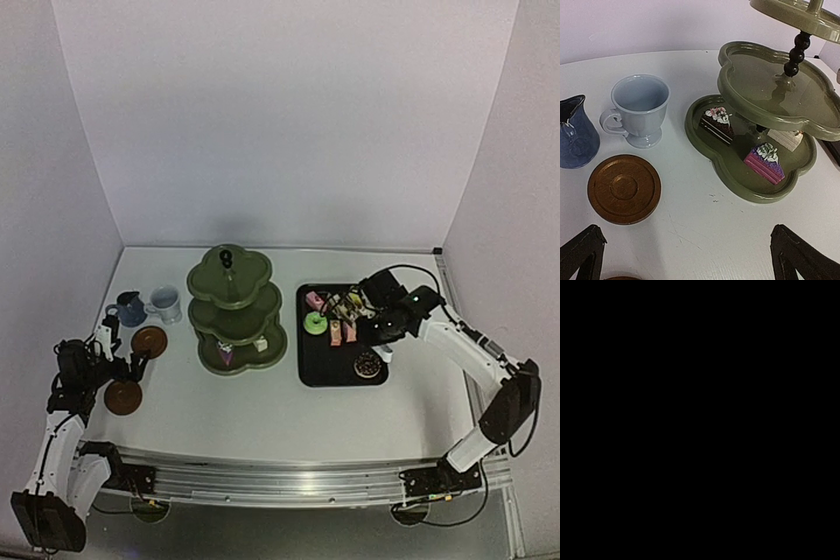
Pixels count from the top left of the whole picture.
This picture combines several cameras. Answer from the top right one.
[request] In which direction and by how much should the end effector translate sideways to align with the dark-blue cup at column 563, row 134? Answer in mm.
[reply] Around 176 mm left.
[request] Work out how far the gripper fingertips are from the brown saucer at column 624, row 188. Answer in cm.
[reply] Around 20.3 cm, I'd say.
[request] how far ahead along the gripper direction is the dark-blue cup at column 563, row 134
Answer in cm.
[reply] Around 15.8 cm to go.
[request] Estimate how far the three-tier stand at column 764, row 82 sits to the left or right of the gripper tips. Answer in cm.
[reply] Roughly 11.3 cm right.
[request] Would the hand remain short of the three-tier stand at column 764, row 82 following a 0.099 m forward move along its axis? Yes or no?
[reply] yes
